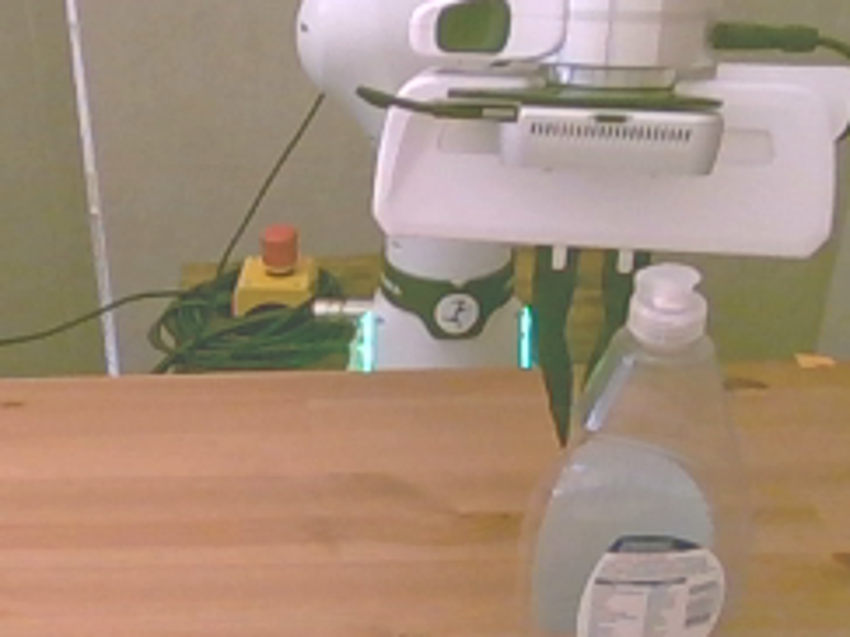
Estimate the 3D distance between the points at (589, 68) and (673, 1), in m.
0.040
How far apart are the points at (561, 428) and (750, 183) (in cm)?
13.8
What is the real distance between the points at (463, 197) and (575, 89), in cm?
6.7
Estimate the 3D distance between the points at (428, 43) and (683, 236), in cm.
14.0
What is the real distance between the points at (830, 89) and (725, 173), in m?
0.054
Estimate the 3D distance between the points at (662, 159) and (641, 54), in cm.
5.3
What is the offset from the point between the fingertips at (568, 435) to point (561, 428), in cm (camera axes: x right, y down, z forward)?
-0.6, -0.3, -1.2
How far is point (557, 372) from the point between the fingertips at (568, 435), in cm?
3.7
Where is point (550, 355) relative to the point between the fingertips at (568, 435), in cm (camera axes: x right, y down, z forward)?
-1.4, -3.7, -2.4
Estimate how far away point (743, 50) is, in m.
0.581
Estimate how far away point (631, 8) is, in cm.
54.8
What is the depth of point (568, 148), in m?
0.599
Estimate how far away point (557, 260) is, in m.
0.622
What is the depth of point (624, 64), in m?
0.556
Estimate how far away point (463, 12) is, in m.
0.571
